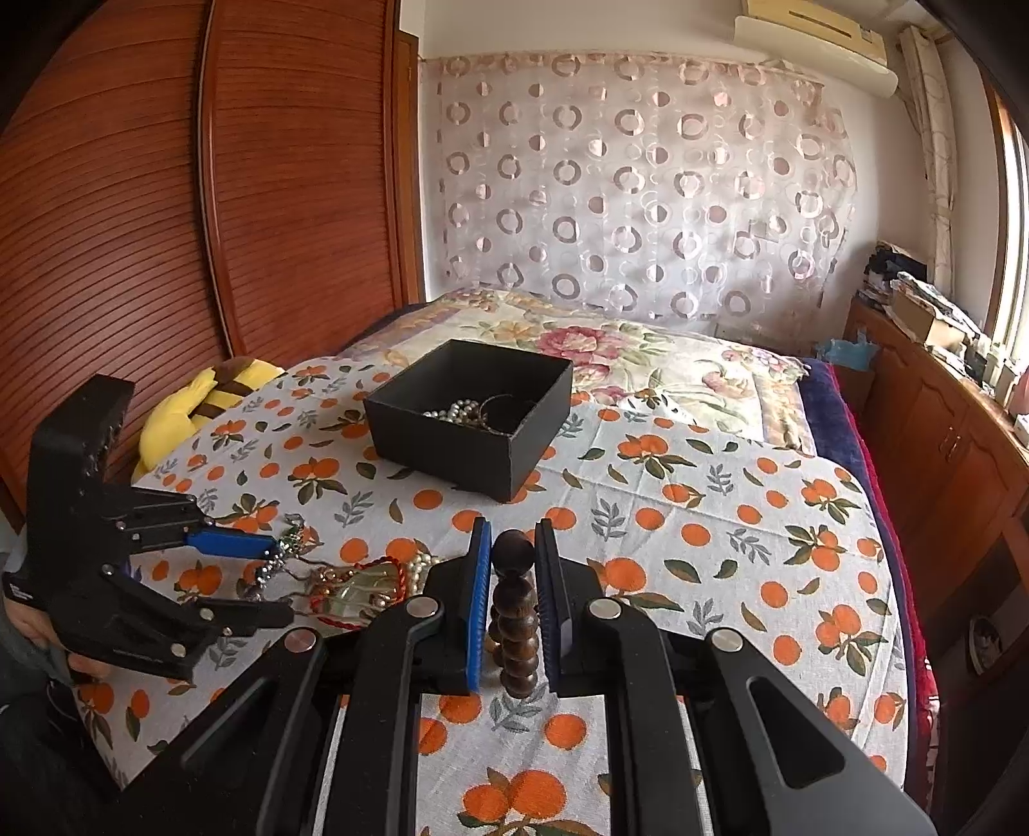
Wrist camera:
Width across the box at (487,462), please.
About 14.4 centimetres.

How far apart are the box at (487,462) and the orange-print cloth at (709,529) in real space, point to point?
About 16.0 centimetres.

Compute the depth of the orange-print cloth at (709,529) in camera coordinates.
About 24.6 centimetres.

